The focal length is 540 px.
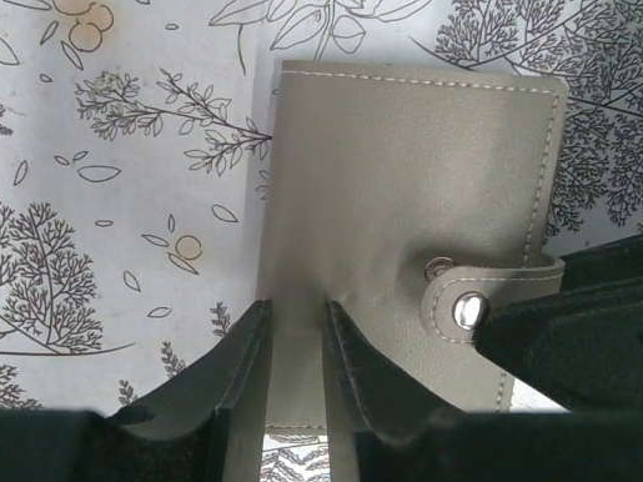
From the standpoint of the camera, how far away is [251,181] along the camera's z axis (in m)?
0.152

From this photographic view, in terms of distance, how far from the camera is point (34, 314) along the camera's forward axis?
0.498 feet

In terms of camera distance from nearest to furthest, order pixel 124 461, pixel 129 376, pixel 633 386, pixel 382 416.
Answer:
pixel 124 461 → pixel 382 416 → pixel 633 386 → pixel 129 376

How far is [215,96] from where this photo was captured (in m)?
0.146

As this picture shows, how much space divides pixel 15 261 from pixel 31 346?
2.6 centimetres

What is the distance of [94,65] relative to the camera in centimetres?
14.1

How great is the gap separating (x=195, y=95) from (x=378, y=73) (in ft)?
0.163

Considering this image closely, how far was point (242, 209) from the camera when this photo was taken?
0.504 feet

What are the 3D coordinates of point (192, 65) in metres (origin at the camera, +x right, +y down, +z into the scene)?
(-0.035, -0.047, 0.144)

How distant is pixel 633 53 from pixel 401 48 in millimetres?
70

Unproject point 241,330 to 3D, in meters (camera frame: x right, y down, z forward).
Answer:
(-0.018, 0.020, 0.120)

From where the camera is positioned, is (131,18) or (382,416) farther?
(131,18)

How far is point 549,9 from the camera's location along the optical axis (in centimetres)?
15.3

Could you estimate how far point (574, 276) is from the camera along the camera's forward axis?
154 mm

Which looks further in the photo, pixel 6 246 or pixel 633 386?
pixel 6 246

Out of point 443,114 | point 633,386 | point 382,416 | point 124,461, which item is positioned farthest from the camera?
point 443,114

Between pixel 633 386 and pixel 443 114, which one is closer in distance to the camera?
pixel 633 386

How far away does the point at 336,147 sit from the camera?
5.54 inches

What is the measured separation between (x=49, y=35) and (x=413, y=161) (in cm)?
10.1

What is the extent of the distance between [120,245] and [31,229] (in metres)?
0.025

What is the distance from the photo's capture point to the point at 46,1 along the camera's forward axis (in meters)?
0.136

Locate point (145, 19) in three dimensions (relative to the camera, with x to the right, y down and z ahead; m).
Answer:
(-0.047, -0.058, 0.140)

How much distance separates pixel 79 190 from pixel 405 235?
9.0cm
